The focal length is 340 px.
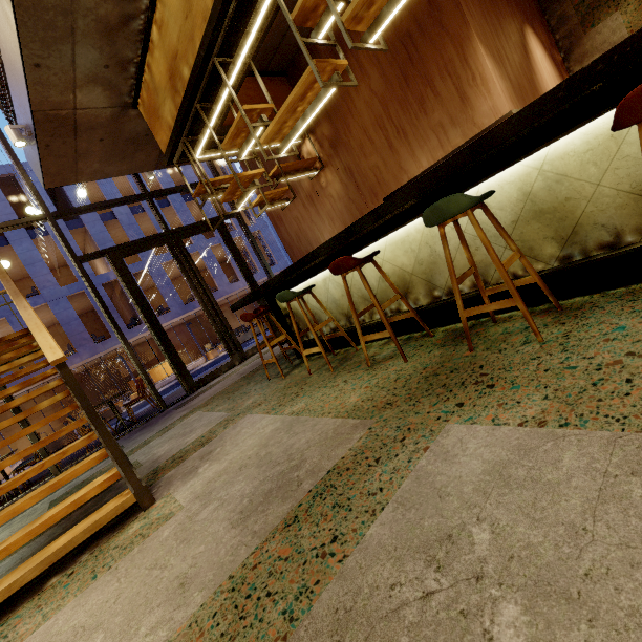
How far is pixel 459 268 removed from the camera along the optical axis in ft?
9.32

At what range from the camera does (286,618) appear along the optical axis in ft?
3.63

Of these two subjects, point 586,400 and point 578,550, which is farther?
point 586,400

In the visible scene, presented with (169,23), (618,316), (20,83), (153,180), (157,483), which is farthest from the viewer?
(153,180)

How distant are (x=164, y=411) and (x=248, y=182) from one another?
16.9 ft

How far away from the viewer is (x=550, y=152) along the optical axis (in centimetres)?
208

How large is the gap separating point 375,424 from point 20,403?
151 inches

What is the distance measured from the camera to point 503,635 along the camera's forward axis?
780 millimetres

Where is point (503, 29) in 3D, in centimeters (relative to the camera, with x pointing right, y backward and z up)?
(260, -469, 416)

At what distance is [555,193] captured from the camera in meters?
2.16

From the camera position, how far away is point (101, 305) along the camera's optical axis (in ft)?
22.9

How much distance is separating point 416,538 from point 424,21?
5.73m

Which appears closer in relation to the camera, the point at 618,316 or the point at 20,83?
the point at 618,316

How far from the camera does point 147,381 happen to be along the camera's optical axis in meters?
7.18

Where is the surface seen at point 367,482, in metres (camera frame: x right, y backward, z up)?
(0.21, -1.54, -0.73)

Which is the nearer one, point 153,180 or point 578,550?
point 578,550

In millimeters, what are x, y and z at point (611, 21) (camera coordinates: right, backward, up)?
(5117, -5765, 5283)

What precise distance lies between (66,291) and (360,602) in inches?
1000

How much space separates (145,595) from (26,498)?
5.73 feet

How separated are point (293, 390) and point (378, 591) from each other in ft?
8.63

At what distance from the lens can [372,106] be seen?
5.30 metres

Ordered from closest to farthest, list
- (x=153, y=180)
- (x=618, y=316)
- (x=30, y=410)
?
(x=618, y=316), (x=30, y=410), (x=153, y=180)

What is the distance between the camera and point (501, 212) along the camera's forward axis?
2.42 metres
